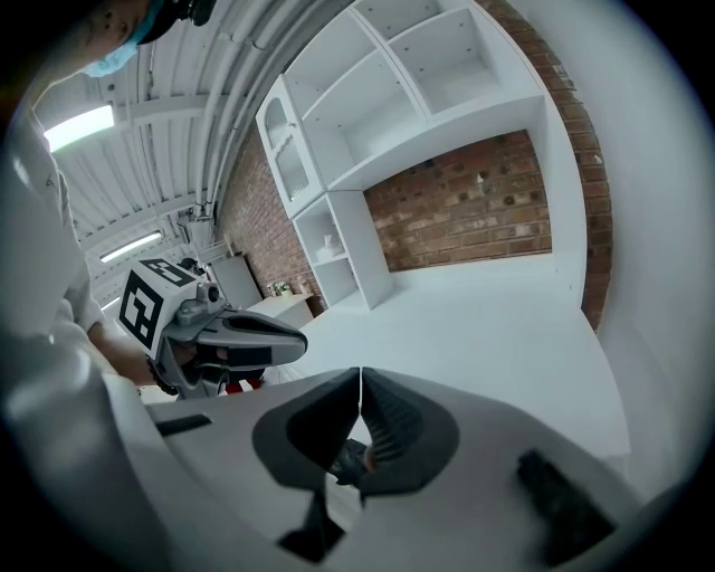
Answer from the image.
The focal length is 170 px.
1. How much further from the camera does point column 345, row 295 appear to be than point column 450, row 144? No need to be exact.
Point column 345, row 295 sits 0.56 m further back.
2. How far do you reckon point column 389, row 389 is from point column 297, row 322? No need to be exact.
They're about 1.47 m apart.
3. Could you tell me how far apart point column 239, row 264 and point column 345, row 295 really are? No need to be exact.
The distance is about 2.27 m.
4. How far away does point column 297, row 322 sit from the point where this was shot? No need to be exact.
1.40 m or so.
